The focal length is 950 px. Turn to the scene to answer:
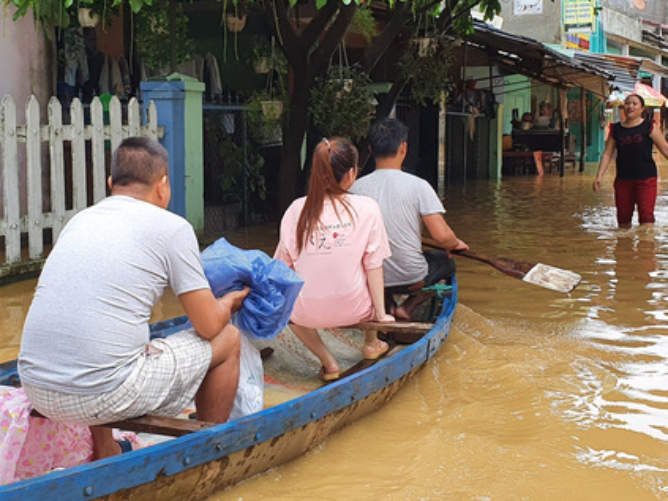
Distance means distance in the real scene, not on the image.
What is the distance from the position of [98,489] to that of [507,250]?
26.0 feet

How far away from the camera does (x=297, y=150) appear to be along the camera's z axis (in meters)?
10.7

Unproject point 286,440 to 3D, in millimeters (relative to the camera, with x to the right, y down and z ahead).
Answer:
(-201, 797, 4038)

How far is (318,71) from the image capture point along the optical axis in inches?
409

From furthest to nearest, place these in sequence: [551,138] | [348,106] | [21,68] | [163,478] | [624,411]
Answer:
[551,138] → [348,106] → [21,68] → [624,411] → [163,478]

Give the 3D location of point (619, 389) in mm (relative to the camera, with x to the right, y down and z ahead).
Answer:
(1597, 774, 5439)

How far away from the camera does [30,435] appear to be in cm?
362

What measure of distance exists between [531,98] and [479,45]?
31.5ft

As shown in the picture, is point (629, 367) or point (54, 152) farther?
point (54, 152)

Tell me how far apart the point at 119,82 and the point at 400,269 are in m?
5.87

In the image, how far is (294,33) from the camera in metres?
10.2

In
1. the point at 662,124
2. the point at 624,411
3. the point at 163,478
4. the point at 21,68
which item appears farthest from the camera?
the point at 662,124

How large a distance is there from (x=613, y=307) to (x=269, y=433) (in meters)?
4.47

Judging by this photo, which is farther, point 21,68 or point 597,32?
point 597,32

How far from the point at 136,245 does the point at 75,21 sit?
7364mm

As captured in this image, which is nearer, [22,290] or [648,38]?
[22,290]

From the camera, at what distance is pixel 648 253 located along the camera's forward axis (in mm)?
10128

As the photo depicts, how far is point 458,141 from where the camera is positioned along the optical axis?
21308mm

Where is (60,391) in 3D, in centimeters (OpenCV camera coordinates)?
(-97, 50, 336)

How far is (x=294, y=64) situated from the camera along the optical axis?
33.8 feet

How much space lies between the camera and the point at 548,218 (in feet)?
45.0

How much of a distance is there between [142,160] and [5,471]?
1.28 metres

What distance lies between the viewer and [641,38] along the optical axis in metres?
40.9
